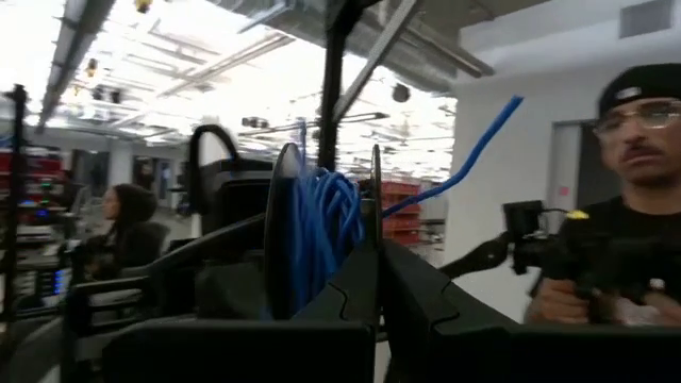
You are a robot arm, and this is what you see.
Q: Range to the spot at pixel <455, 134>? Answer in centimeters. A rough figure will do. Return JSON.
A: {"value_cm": 365}
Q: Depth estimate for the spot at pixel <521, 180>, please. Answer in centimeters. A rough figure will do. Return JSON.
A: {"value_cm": 320}
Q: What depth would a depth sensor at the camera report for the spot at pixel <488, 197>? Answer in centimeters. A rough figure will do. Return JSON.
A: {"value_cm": 342}
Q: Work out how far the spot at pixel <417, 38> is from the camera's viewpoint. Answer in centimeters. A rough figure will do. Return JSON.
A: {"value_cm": 294}
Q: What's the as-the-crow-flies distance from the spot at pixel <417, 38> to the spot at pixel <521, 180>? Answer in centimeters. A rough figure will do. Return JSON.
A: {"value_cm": 160}
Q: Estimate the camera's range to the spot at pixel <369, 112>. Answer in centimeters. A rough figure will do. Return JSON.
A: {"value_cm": 455}
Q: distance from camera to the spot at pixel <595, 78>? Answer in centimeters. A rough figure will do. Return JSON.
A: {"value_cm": 277}
